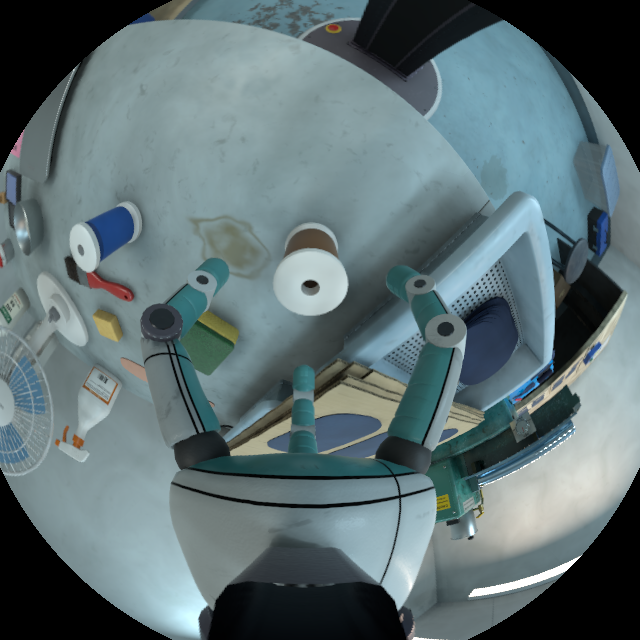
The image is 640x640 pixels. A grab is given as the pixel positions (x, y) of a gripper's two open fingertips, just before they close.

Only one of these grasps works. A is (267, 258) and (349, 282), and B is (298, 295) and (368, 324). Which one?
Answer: A

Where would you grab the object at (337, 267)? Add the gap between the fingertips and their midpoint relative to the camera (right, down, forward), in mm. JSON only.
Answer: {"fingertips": [[265, 266], [356, 268]], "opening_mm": 72, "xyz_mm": [-7, -41, 161]}

